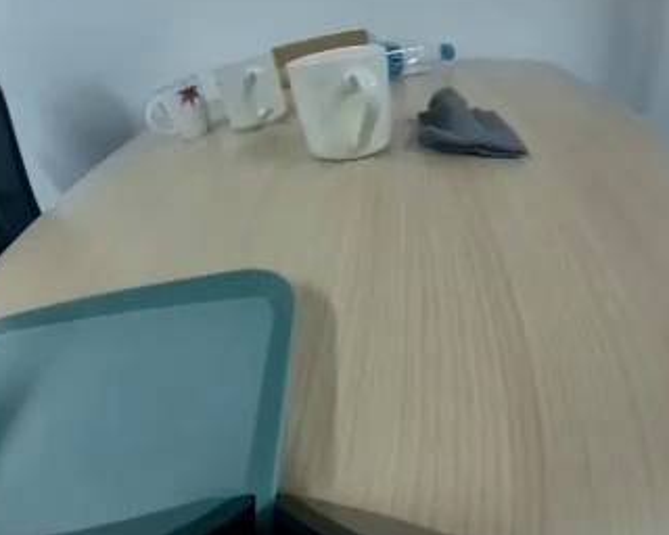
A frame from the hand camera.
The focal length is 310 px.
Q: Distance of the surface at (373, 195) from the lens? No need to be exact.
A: 24 centimetres.
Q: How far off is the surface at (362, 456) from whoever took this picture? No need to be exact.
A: 10 centimetres.
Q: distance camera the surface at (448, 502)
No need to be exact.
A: 9 centimetres.
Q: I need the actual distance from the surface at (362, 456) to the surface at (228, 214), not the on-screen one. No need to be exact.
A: 22 centimetres.
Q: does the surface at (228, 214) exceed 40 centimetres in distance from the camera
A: No.
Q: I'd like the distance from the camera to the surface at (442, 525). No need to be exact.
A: 8 centimetres.
